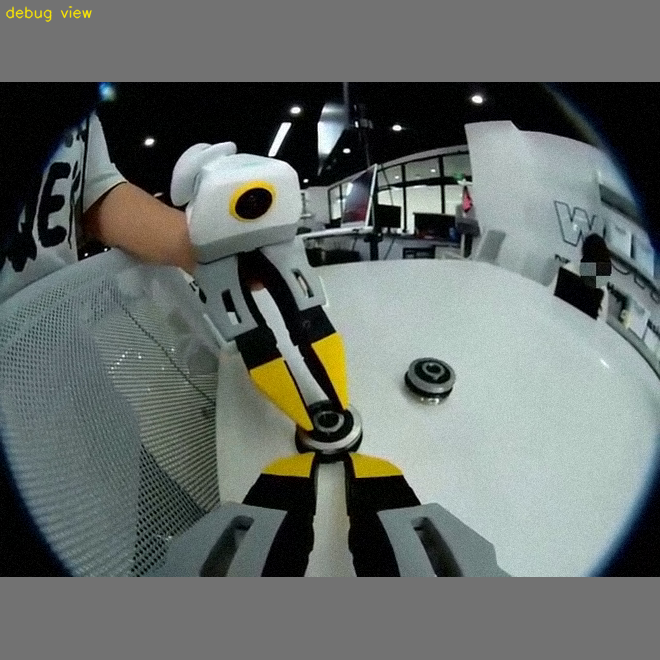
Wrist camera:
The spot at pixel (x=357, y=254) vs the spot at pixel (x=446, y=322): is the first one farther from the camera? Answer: Yep
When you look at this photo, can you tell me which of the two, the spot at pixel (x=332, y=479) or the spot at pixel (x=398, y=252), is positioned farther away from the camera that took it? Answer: the spot at pixel (x=398, y=252)
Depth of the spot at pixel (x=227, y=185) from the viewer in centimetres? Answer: It's about 7.8cm away.
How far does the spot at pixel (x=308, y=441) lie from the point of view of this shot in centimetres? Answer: Roughly 12.0cm from the viewpoint.
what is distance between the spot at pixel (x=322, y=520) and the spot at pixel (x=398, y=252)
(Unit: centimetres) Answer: That's roughly 215.0cm.
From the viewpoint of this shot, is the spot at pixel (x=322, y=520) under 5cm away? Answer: Nope
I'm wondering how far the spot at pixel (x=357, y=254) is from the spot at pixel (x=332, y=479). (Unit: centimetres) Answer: 216.0cm or so.
